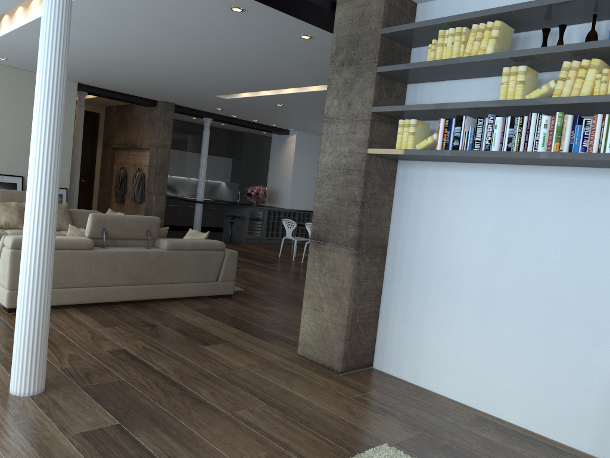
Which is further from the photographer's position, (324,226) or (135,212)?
(135,212)

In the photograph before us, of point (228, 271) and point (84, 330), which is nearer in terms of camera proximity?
point (84, 330)

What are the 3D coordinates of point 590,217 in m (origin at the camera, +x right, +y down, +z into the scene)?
(1.76, -0.07, 3.27)

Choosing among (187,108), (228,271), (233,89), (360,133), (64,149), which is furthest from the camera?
(187,108)

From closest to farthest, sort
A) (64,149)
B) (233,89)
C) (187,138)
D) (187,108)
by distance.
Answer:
(233,89), (64,149), (187,108), (187,138)

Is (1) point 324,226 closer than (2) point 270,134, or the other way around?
(1) point 324,226

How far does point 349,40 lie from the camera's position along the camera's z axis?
420 centimetres

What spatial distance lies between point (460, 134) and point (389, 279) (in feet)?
4.47

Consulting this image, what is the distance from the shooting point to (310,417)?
331cm

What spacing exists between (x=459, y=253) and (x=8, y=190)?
705cm

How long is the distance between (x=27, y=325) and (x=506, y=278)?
10.1 feet

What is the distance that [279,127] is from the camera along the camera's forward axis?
13.5 metres

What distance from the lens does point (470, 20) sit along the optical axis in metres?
3.50

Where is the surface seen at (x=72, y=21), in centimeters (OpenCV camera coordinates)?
(-258, -231, 588)

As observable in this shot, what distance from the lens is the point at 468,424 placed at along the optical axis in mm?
3471

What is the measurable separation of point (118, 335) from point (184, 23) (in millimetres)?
3207

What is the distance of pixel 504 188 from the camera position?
3670 millimetres

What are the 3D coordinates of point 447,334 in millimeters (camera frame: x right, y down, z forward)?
(1066, 790, 3947)

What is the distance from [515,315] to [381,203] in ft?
4.31

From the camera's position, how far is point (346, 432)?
10.3 ft

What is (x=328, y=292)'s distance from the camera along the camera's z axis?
4281 mm

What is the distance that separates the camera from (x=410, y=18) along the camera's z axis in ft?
13.8

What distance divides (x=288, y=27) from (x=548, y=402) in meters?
4.00
